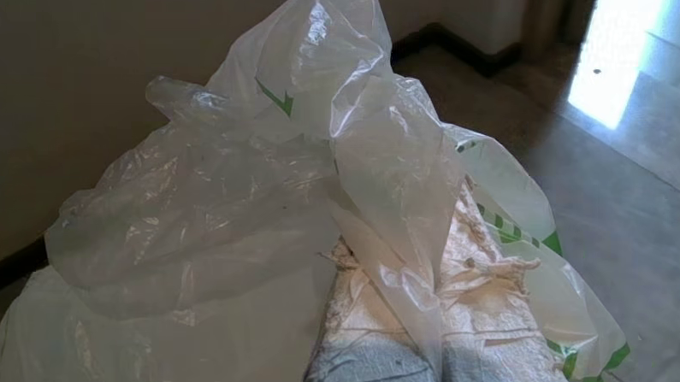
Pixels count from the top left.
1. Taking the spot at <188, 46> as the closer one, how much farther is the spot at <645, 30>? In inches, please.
13.6 inches
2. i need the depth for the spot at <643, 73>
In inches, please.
45.2 inches
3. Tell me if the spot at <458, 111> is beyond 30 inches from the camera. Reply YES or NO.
YES
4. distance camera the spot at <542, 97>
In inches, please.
44.3 inches
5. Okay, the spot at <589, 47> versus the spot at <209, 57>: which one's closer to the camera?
The spot at <209, 57>
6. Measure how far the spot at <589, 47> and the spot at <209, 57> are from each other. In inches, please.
32.8 inches
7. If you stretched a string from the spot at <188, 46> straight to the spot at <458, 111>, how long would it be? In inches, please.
20.9 inches
